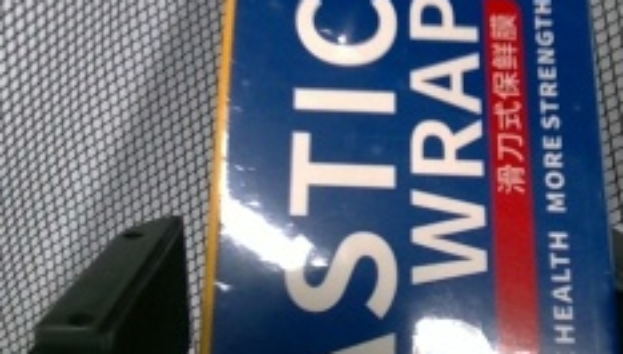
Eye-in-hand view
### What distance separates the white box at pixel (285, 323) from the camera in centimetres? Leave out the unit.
no white box visible

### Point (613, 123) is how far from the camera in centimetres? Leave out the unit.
16.4

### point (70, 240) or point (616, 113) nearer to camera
point (616, 113)

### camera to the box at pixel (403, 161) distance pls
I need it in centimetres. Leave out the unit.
7.9

